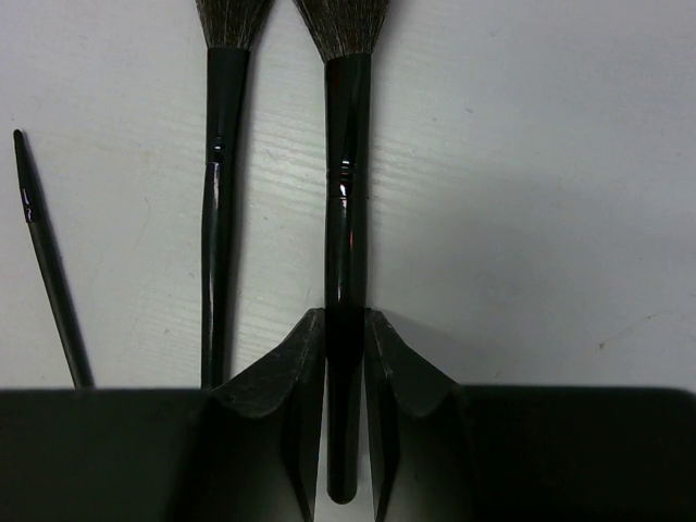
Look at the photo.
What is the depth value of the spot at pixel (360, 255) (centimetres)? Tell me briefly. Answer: Depth: 14.2 cm.
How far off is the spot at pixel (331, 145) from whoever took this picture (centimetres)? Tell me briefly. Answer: 14.0 cm from the camera.
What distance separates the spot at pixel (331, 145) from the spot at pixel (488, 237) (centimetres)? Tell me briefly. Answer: Somewhere around 6.1 cm.
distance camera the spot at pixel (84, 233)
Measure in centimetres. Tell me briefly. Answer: Around 16.2 cm.
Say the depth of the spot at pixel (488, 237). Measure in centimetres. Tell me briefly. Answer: Around 14.3 cm.
